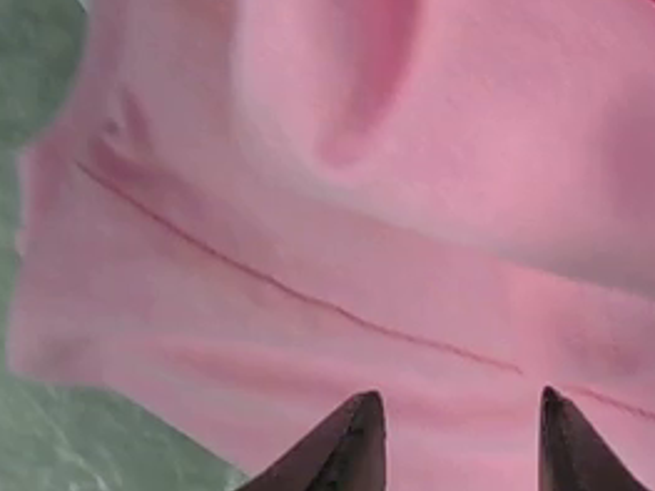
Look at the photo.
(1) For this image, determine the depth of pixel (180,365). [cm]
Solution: 26.6 cm
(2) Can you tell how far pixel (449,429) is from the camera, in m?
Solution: 0.226 m
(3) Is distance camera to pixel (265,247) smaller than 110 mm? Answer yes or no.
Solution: no
